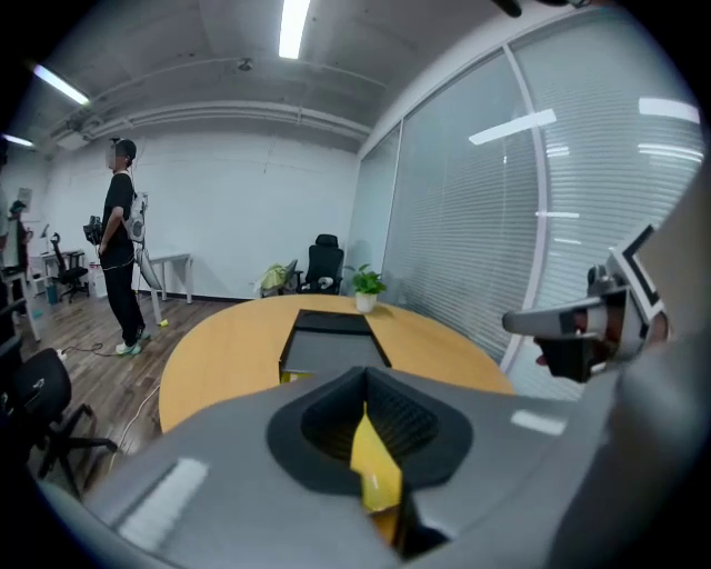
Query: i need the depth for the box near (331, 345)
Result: roughly 36.4 cm
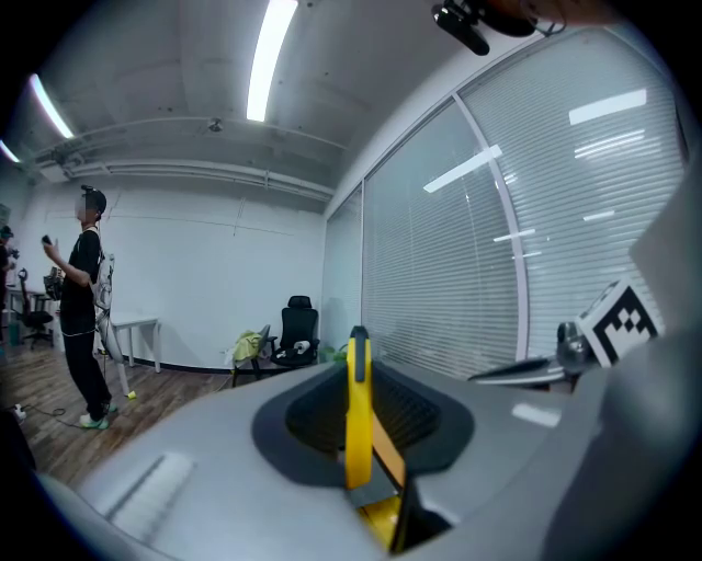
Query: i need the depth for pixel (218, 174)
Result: roughly 164.9 cm
